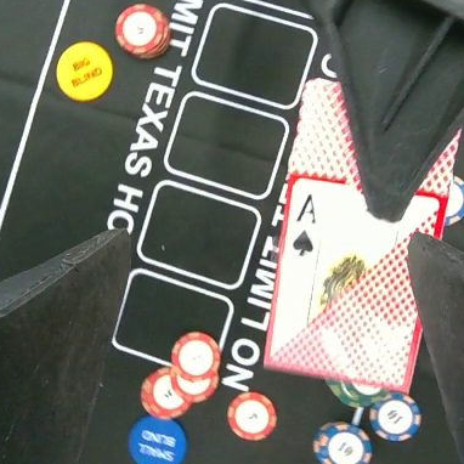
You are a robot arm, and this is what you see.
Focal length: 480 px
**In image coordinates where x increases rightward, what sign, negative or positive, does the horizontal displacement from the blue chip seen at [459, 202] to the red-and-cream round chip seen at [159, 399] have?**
negative

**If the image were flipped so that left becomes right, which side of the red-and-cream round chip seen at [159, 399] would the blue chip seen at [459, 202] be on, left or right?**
left

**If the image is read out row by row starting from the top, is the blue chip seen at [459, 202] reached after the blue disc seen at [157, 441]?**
no

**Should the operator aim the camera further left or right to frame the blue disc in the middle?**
left

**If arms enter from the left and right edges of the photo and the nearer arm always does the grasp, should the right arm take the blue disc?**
no

